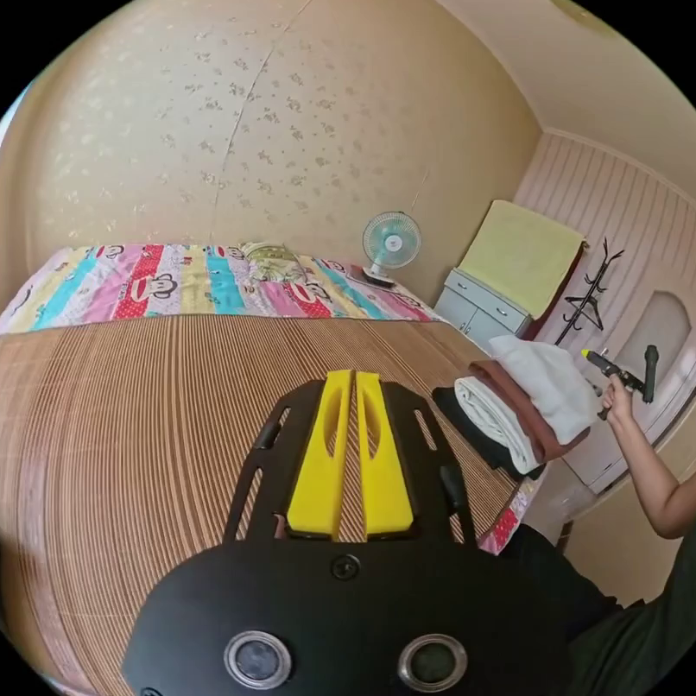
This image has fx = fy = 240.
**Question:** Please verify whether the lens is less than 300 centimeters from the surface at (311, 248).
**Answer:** Yes

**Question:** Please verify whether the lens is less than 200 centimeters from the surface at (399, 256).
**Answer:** Yes

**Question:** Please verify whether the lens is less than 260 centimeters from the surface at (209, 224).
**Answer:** Yes

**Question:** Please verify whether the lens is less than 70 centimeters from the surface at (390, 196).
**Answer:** No

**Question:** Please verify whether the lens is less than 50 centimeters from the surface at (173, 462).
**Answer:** Yes

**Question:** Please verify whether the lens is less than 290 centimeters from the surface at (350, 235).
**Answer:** Yes

